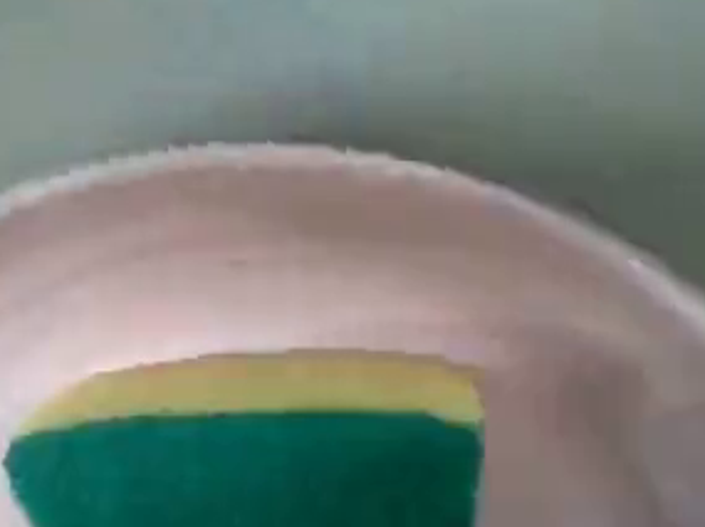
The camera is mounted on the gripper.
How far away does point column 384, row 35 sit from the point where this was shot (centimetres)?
15 cm or so.
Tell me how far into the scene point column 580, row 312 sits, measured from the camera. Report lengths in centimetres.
Point column 580, row 312 sits about 14 cm away.
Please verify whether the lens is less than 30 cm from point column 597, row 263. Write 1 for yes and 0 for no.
1
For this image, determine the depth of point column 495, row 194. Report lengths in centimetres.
Point column 495, row 194 sits about 13 cm away.
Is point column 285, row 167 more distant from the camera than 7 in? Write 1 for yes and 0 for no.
0
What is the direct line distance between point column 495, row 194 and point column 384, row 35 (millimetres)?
Just about 39 mm.
